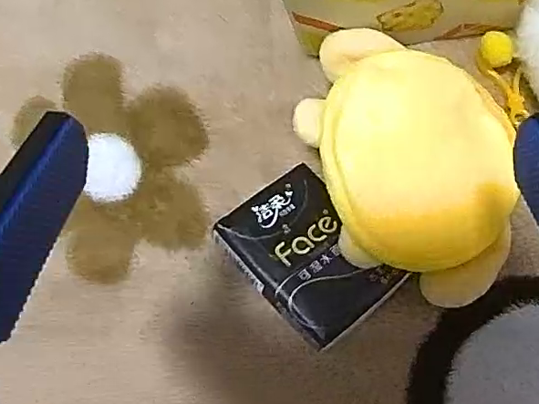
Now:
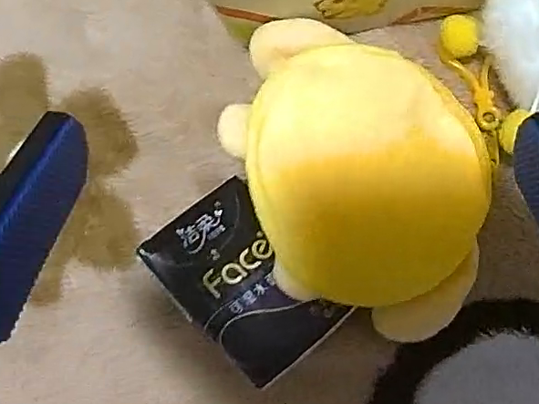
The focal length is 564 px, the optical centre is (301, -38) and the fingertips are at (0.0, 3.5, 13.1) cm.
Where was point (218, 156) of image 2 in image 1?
[285, 146]
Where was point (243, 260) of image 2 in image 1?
[311, 234]
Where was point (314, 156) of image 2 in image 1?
[379, 143]
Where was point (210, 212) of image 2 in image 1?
[281, 193]
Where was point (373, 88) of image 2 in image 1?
[428, 87]
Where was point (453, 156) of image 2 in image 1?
[491, 149]
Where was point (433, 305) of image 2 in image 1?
[472, 276]
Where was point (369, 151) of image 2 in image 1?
[425, 141]
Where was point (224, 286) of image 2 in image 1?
[294, 256]
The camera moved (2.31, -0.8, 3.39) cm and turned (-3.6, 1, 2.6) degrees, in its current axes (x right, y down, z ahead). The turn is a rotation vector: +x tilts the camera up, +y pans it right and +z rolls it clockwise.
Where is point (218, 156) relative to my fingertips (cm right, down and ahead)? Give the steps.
In image 1: (285, 146)
Lens distortion: small
Without the rotation = (285, 146) rotated by (3.6, -1, -2.6) degrees = (283, 108)
Shift in x = 283 - 218 = 65 px
Pixels from centre = 283 - 301 = -18 px
Depth = (focal length * move right - pixels from centre * move ahead) / shift = (564 * 2.31 - (-18) * 3.39) / 65 = (1302.84 - (-61.02)) / 65 = 1363.86 / 65 = 21.0 cm
Right of the camera ~ -3.2 cm
Down from the camera ~ 7.5 cm
Offset = (right, down, depth) - fingertips = (-3.2, 7.5, 21.0) - (0.0, 3.5, 13.1) = (-3.2, 4.0, 7.9) cm
Would closing now pinch that exact spot? no
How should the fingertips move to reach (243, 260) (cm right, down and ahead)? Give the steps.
In image 1: (311, 234)
Lens distortion: too large to triangulate
Depth ~ 16.3 cm
Right of the camera ~ -1.9 cm
Down from the camera ~ 9.6 cm
Offset = (right, down, depth) - fingertips = (-1.9, 9.6, 16.3) - (0.0, 3.5, 13.1) = (-1.9, 6.1, 3.2) cm
Would closing now pinch that exact spot? no
